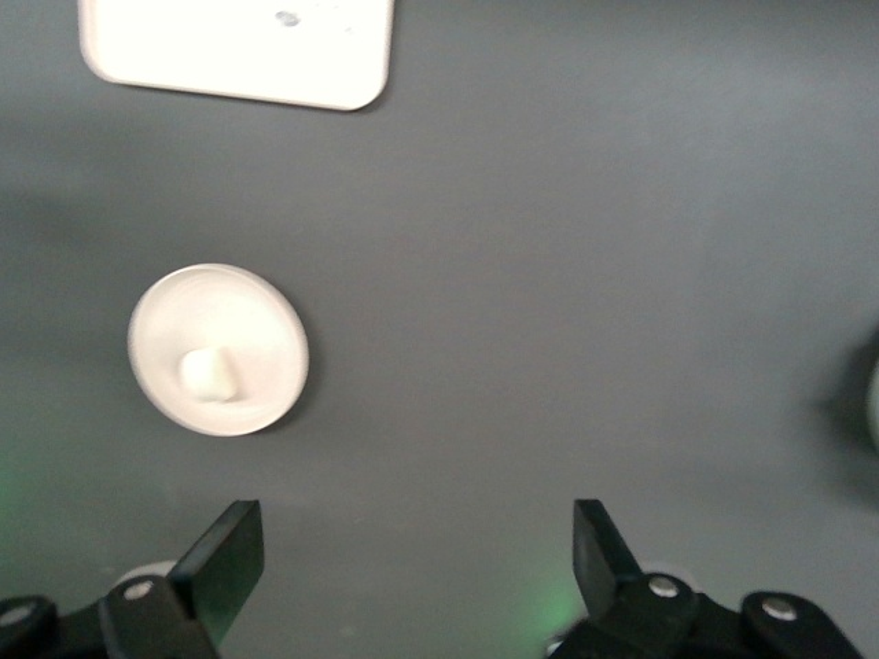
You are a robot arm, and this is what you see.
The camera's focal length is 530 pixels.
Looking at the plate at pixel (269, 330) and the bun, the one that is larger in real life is the plate.
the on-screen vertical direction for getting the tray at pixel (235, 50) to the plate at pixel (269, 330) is down
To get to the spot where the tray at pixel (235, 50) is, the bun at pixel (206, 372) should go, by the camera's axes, 5.1 centimetres right, 33.0 centimetres up and 5.1 centimetres back.
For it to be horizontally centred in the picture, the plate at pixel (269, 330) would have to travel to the right.
